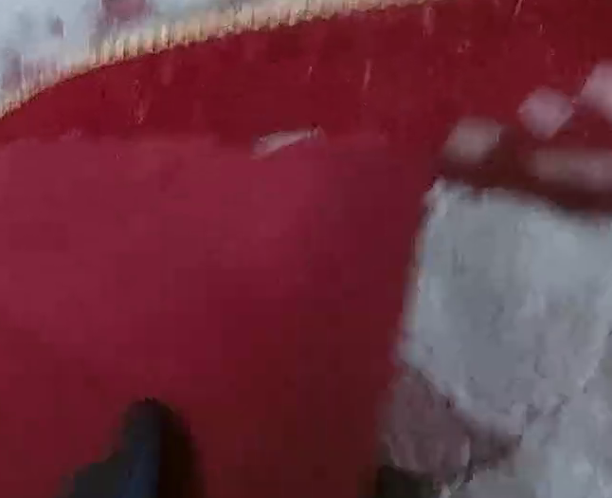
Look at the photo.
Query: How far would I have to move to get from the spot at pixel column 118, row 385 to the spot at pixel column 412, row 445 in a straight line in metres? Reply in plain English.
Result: As the crow flies, the spot at pixel column 118, row 385 to the spot at pixel column 412, row 445 is 0.072 m.
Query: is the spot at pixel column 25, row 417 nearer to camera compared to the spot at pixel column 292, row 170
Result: yes
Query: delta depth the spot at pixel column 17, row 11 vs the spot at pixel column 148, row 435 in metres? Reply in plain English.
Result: Relative to the camera, the spot at pixel column 17, row 11 is deeper than the spot at pixel column 148, row 435 by 0.146 m.
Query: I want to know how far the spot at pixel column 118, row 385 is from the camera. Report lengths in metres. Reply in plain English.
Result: Measured from the camera, the spot at pixel column 118, row 385 is 0.135 m away.
